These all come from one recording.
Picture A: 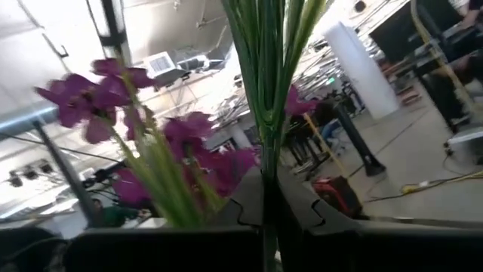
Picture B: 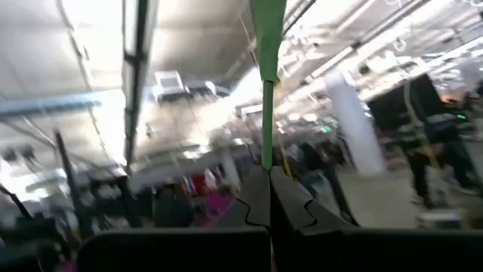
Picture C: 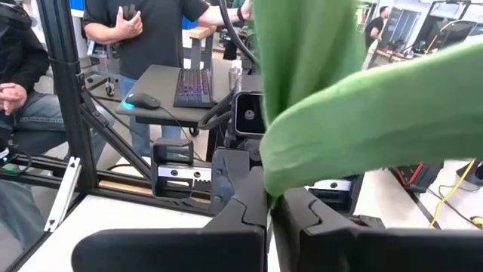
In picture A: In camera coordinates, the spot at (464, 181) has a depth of 2.11 meters.
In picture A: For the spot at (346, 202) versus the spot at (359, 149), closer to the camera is the spot at (346, 202).
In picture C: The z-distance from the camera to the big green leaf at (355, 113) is 0.06 meters.
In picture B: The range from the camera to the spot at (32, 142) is 3.70 meters.
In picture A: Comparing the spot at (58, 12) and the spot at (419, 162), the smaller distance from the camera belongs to the spot at (58, 12).
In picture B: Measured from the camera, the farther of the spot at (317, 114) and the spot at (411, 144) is the spot at (317, 114).
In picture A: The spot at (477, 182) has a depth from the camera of 2.01 meters.
